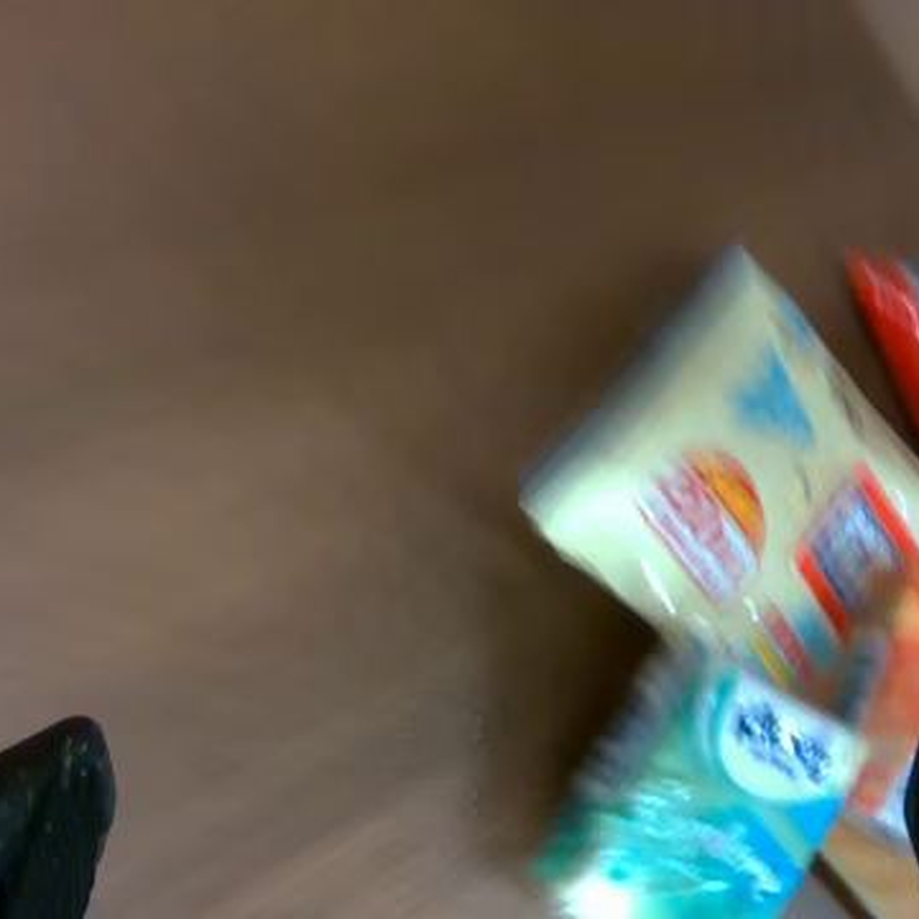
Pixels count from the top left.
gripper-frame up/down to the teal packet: down 3.5 inches
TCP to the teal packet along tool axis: 2.9 inches
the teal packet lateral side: right
